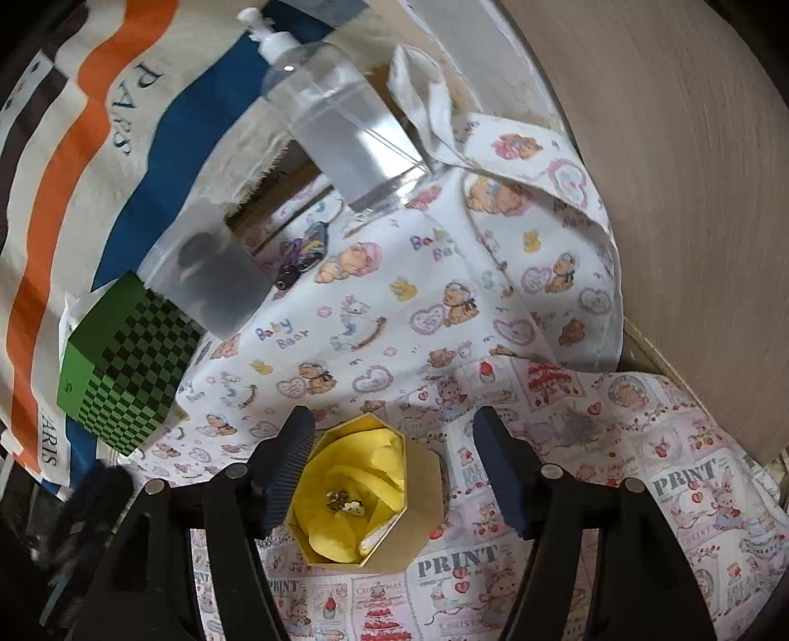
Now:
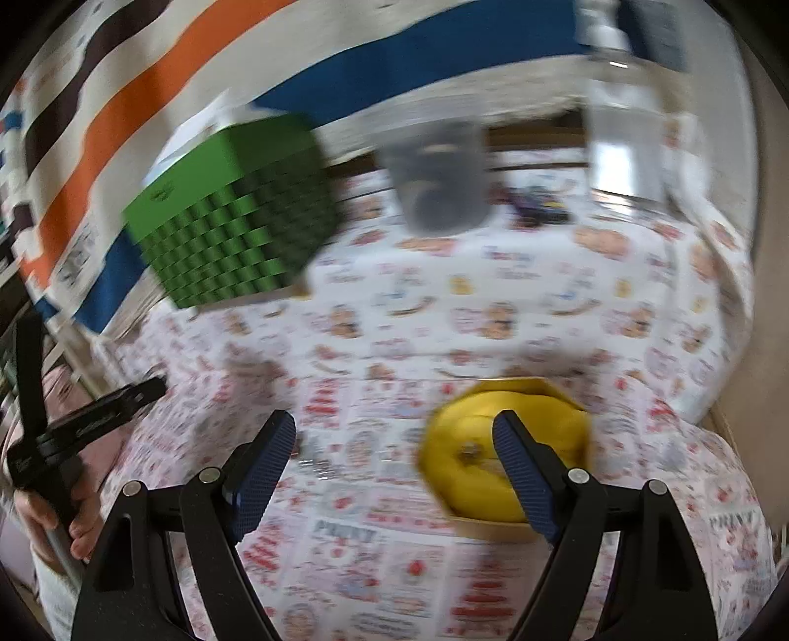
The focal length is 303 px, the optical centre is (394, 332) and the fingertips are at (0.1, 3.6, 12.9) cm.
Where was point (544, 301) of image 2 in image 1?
[334, 345]
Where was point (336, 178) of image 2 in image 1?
[173, 310]
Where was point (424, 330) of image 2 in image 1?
[271, 408]
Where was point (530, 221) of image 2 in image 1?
[282, 284]
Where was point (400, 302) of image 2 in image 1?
[238, 397]
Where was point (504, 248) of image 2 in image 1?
[266, 325]
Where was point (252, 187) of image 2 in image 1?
[106, 366]
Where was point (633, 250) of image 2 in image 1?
[380, 251]
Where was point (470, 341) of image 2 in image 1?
[310, 400]
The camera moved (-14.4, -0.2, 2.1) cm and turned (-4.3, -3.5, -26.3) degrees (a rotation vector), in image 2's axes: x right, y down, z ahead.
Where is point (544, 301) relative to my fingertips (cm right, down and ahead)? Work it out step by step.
In image 1: (334, 345)
Lens distortion: too large to triangulate
Depth by eye ≈ 21.2 cm
Right of the camera ≈ 11.5 cm
Down from the camera ≈ -2.4 cm
Offset = (right, down, depth) - fingertips = (11.5, -2.4, 21.2) - (0.1, 3.6, 12.9) = (11.4, -6.0, 8.3) cm
Would the fingertips close on that exact spot? no
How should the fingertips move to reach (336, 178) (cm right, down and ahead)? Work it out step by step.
In image 1: (173, 310)
Lens distortion: too large to triangulate
Depth by eye ≈ 29.4 cm
Right of the camera ≈ -6.4 cm
Down from the camera ≈ -16.6 cm
Offset = (right, down, depth) - fingertips = (-6.4, -16.6, 29.4) - (0.1, 3.6, 12.9) = (-6.5, -20.2, 16.5) cm
Would the fingertips close on that exact spot? no
